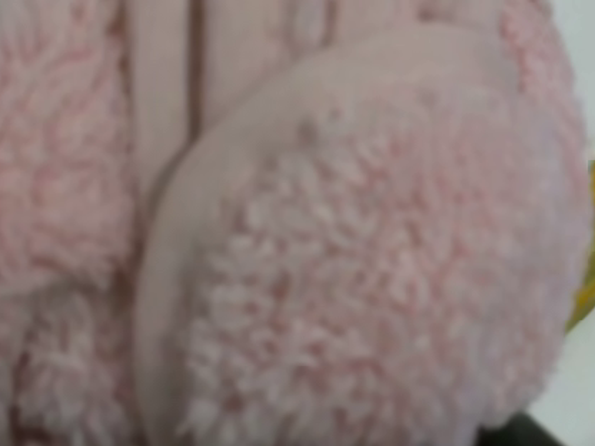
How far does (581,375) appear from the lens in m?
0.359

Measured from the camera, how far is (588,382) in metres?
0.358

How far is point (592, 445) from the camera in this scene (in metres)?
0.345

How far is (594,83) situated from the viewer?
1.400ft

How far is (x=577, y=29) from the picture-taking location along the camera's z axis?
442 mm
